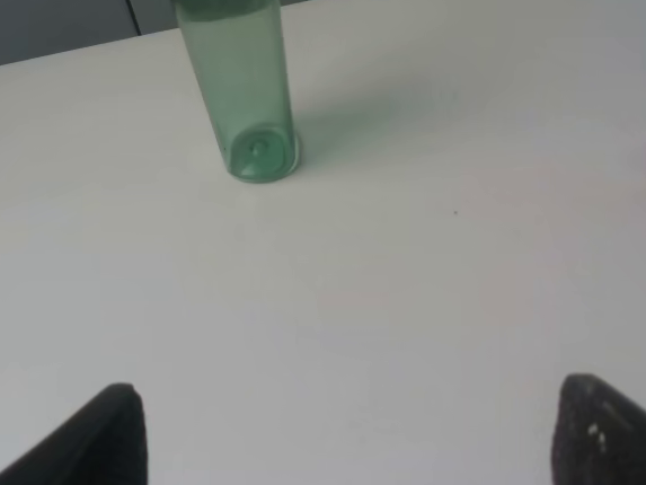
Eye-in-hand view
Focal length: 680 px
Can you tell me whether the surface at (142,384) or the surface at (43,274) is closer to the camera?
That would be the surface at (142,384).
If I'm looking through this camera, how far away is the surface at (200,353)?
Roughly 414 mm.
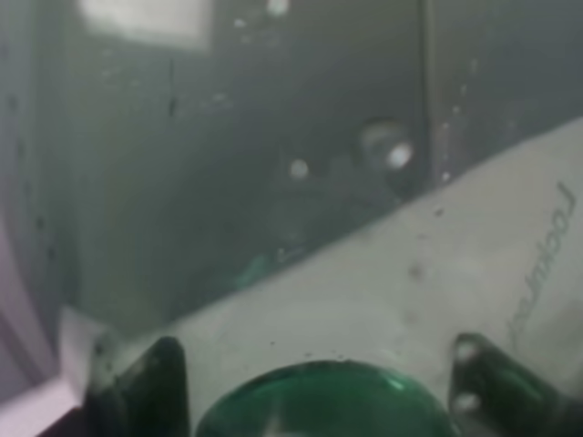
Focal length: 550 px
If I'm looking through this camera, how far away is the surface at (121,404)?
Roughly 93 mm.
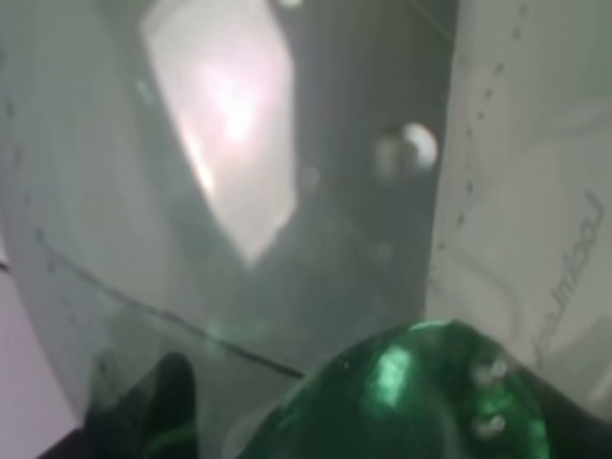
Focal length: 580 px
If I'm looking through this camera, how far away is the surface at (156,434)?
Roughly 96 mm.
